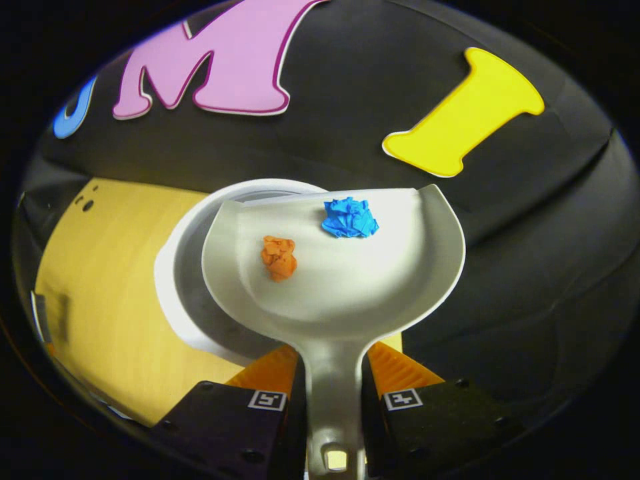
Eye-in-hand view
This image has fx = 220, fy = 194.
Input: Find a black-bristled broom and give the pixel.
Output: not in this picture
